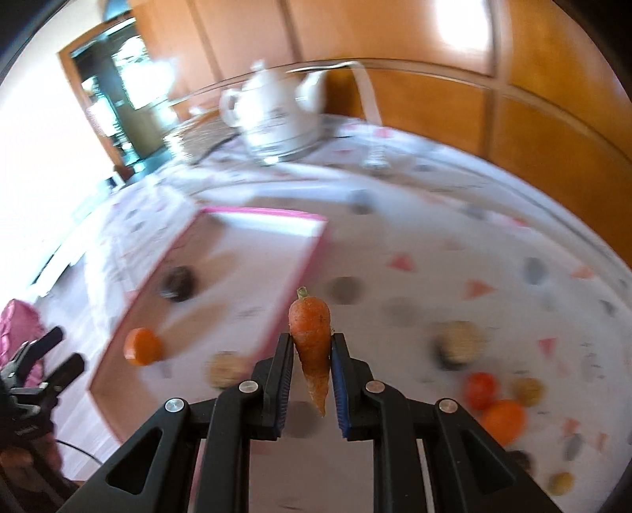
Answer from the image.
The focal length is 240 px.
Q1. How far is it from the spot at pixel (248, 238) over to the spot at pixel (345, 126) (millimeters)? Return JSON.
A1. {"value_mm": 297}

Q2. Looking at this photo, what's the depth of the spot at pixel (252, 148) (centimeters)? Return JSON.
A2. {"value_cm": 40}

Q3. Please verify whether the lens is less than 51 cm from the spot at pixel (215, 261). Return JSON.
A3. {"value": true}

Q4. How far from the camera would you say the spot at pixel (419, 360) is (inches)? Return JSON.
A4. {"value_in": 7}

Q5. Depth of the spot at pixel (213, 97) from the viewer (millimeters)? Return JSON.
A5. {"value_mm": 654}

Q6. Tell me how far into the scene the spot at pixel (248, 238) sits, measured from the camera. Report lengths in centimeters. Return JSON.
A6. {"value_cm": 29}

